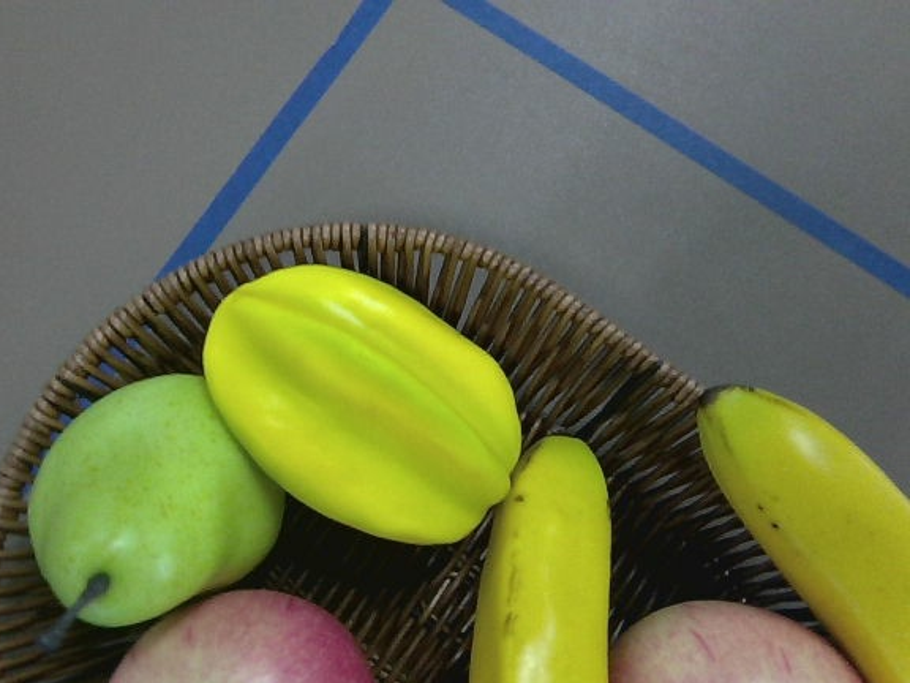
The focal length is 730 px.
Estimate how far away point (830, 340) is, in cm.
27.3
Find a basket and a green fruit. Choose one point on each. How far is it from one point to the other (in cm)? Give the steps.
Basket: at (588, 383), depth: about 24.1 cm
Green fruit: at (149, 501), depth: about 18.8 cm
Gap across the image: about 13.0 cm
Depth gap = 24.1 - 18.8 = 5.3 cm
Distance = sqrt(gap across the image^2 + depth gap^2) = sqrt(13.0^2 + 5.3^2) = 14.0 cm
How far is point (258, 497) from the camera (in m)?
0.206
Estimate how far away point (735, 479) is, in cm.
19.4
